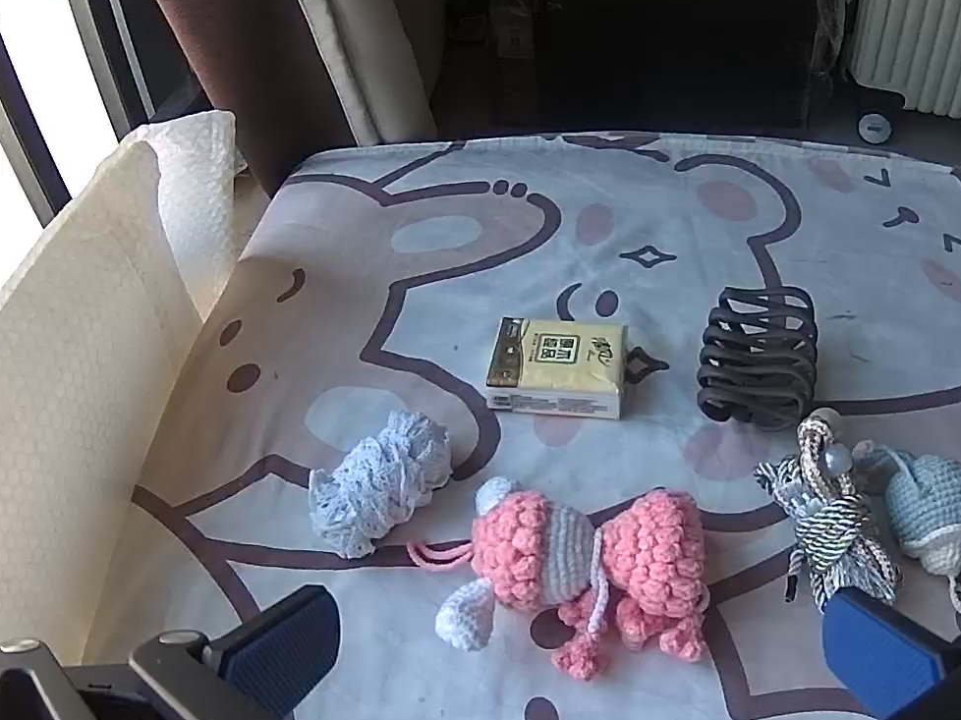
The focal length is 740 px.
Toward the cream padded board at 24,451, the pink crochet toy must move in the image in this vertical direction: up.
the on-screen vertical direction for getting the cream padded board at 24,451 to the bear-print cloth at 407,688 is down
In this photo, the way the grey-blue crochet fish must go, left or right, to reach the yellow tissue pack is left.
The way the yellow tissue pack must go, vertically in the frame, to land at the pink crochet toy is down.
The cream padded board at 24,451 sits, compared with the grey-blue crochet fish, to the left in the photo.
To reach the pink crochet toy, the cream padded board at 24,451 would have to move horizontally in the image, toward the right.
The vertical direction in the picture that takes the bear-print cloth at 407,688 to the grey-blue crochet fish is up.
